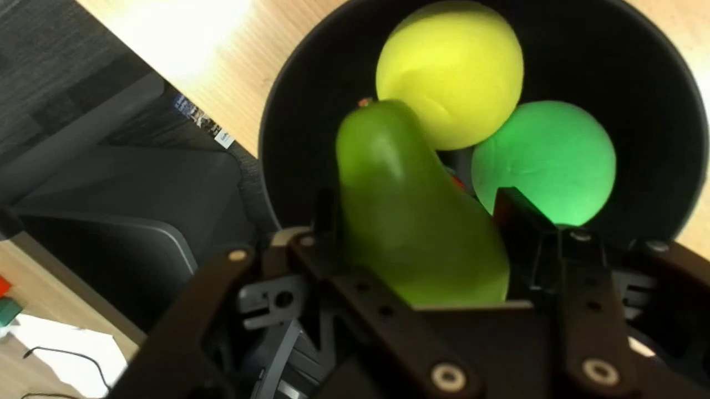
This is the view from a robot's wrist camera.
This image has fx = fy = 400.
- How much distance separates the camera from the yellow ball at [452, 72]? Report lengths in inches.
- approx. 5.8 inches
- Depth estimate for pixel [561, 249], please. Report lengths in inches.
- approx. 4.7 inches
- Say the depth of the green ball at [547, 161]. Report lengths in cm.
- approx. 17.0 centimeters
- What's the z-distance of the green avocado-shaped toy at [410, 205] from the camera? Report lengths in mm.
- approx. 139 millimeters
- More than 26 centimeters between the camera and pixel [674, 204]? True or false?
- false
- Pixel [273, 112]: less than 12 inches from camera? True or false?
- true
